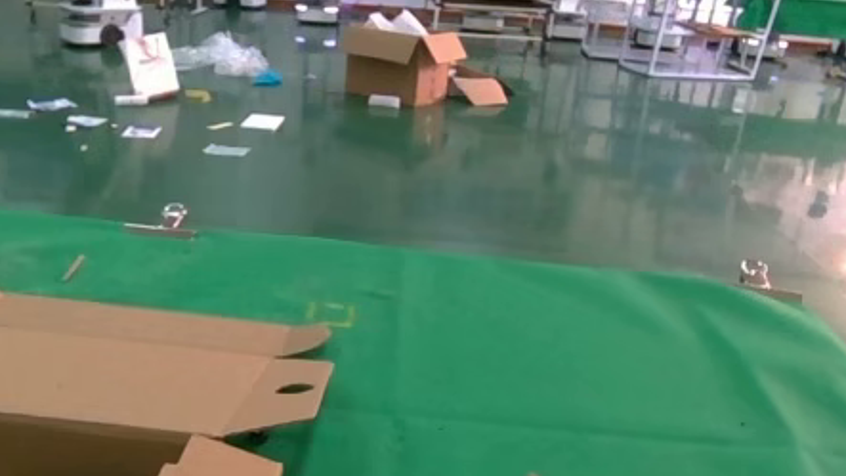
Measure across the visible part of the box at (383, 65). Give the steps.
True size ≈ 54.2 cm
Edge pixels: (348, 63), (447, 70)
Size in pixels = √((447 − 348)² + (70 − 63)²) = 99 px
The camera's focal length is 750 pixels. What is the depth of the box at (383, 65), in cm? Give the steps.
Distance = focal length × true size / size in pixels = 750 × 54.2 / 99 = 410.6 cm
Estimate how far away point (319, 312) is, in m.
0.630
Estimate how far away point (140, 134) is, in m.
3.421
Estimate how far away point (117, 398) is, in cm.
44.0
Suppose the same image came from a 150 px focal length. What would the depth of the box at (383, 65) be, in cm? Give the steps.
Distance = focal length × true size / size in pixels = 150 × 54.2 / 99 = 82.1 cm
